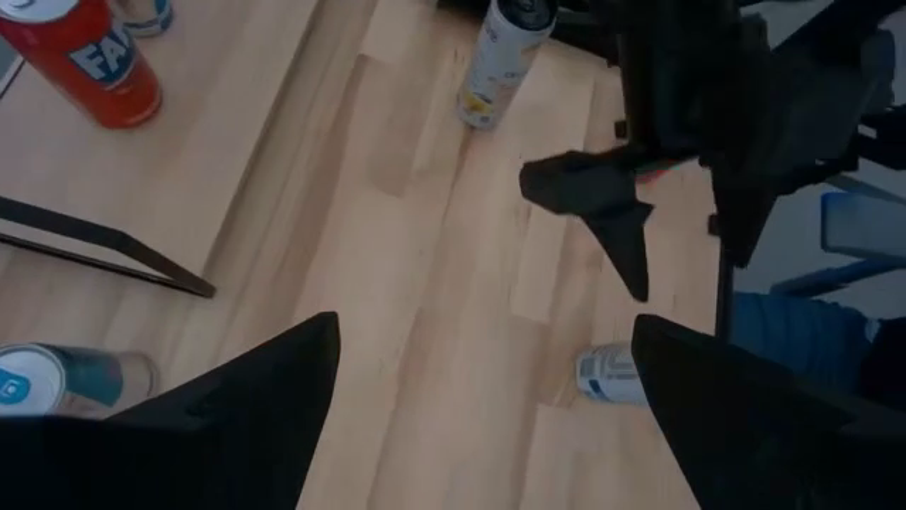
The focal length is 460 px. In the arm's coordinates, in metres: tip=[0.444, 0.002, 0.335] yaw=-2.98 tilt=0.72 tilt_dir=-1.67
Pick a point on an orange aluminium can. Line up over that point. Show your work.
Orange aluminium can: at (74, 41)
Spot straight below the gripper: (388, 400)
Error right in the image: about -0.226 m
Error up in the image: about 0.211 m
Image right, in the arm's axes = (cos(yaw), sin(yaw)) = (cos(-2.98), sin(-2.98)) = (-0.987, -0.161)
Image up, in the arm's axes = (-sin(yaw), cos(yaw)) = (0.161, -0.987)
Move = error right * image right + error up * image up = -0.226 * (-0.987, -0.161) + 0.211 * (0.161, -0.987) = (0.257, -0.172) m
Goal = tip + move = (0.444, 0.002) + (0.257, -0.172) = (0.701, -0.170) m
Length of the move = sqrt(0.257^2 + (-0.172)^2) = 0.309 m
Lined up to begin with (within 0.02 m)? 0.309 >= 0.02, so no
